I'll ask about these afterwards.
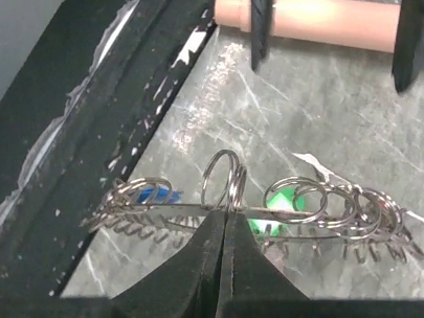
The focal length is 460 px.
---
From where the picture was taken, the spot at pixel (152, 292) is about 3.3 inches away.
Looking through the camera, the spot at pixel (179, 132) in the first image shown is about 14.0 inches away.
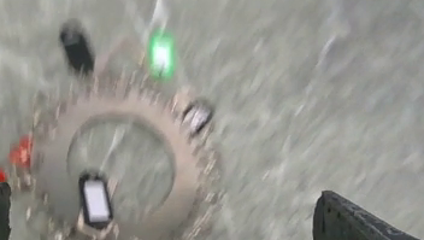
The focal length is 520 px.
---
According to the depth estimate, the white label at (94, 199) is 15.1 inches from the camera.
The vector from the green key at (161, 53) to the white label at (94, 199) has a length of 6.1 inches.
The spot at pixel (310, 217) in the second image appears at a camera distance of 18.1 inches.
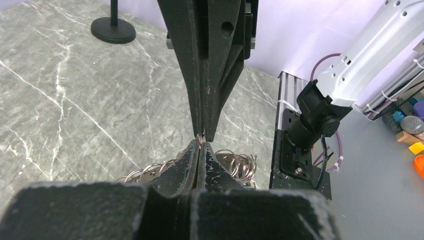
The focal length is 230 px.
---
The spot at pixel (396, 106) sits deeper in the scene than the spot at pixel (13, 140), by 13.9 inches.
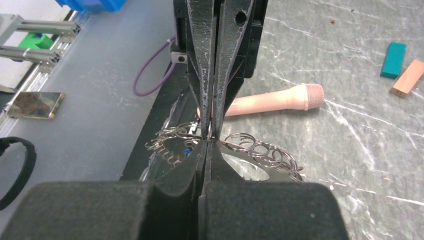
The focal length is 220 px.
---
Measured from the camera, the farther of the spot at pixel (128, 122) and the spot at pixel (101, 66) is the spot at pixel (101, 66).
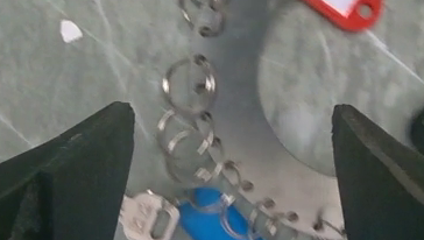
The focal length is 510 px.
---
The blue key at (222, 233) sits 8.7 inches from the camera.
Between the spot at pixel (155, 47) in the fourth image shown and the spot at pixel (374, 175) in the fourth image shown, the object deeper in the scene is the spot at pixel (155, 47) in the fourth image shown.
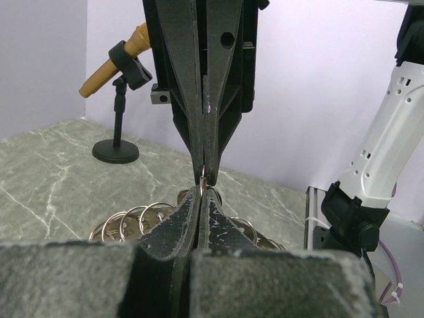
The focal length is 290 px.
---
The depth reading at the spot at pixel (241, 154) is 31.2 inches.
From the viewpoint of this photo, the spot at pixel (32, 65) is 26.7 inches away.
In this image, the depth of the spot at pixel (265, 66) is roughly 27.3 inches.
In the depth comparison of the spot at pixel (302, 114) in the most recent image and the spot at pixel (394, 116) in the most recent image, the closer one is the spot at pixel (394, 116) in the most recent image.
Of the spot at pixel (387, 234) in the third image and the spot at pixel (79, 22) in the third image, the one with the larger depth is the spot at pixel (79, 22) in the third image.
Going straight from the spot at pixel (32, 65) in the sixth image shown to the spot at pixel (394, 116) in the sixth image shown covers 29.6 inches.
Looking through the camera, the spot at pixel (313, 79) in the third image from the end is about 17.1 inches away.
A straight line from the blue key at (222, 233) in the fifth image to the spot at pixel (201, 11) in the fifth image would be 3.7 inches long.
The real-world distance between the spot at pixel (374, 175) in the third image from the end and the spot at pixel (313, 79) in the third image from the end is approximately 7.9 inches.
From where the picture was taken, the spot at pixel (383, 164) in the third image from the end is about 13.5 inches away.
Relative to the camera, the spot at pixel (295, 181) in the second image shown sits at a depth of 18.6 inches.
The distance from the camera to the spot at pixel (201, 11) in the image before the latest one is 7.9 inches.
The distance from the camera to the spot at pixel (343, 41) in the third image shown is 24.6 inches.
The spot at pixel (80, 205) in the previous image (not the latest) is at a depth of 4.4 inches.
